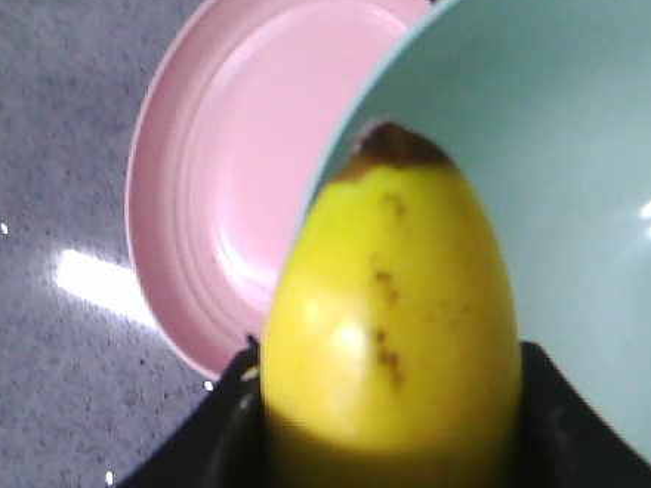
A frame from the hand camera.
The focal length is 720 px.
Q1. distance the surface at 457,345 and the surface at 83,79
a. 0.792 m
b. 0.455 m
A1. b. 0.455 m

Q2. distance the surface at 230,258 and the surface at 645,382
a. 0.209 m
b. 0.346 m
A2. a. 0.209 m

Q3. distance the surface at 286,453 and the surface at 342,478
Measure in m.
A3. 0.009 m

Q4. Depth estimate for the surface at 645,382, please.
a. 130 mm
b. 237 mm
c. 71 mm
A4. b. 237 mm

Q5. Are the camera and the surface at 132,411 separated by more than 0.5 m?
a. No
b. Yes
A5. a. No

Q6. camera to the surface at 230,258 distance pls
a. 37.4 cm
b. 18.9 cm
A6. a. 37.4 cm

